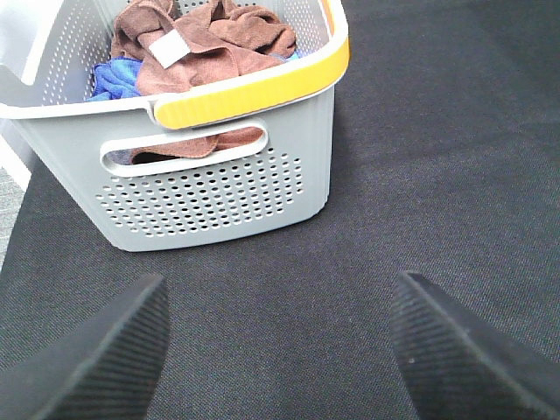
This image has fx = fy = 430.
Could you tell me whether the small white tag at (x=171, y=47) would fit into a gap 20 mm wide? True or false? false
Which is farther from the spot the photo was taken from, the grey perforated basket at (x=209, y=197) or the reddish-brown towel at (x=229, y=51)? Looks like the reddish-brown towel.
